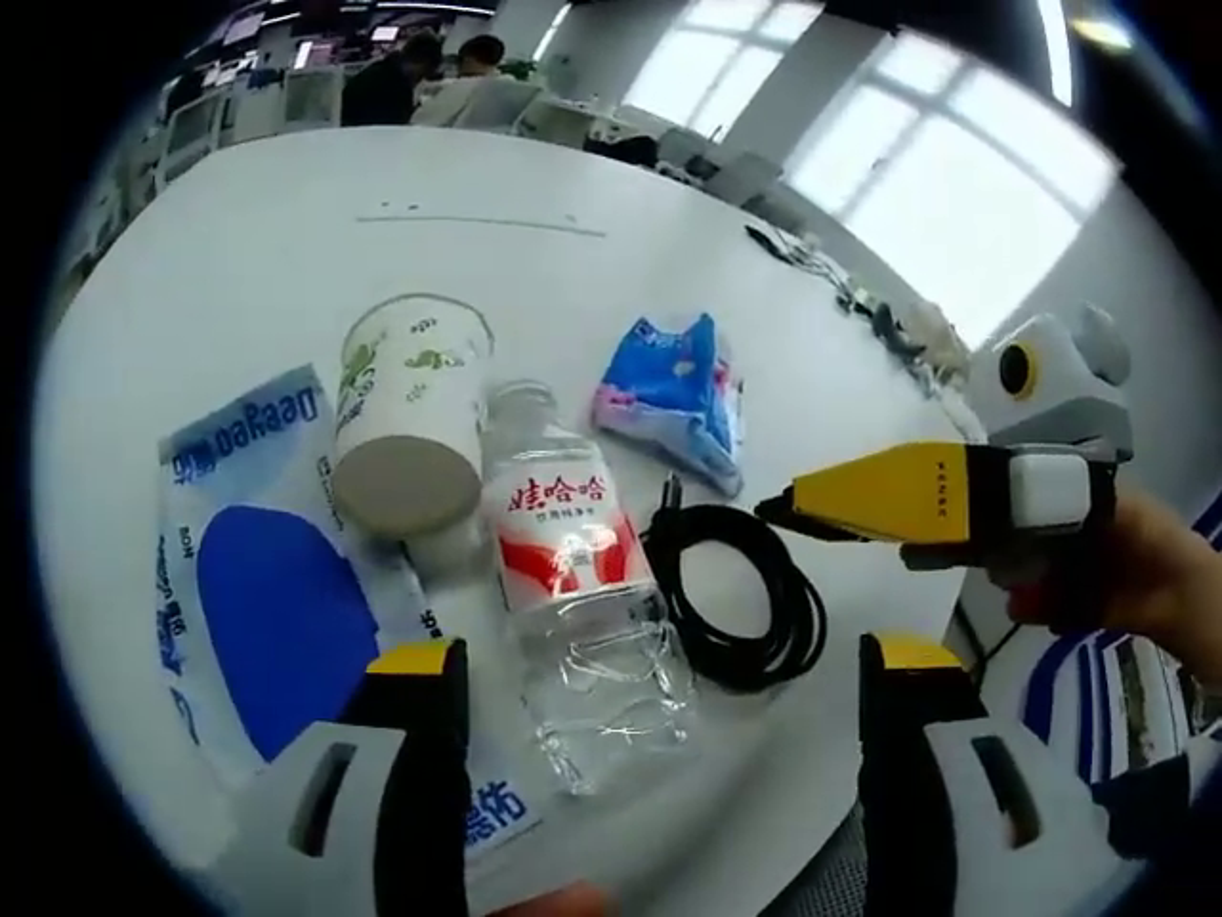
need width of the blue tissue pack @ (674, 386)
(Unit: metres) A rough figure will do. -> About 0.11m
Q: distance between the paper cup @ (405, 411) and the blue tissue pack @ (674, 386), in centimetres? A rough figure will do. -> About 19cm
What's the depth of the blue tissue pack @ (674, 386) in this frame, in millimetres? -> About 269mm
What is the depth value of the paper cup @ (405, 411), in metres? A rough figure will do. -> About 0.11m
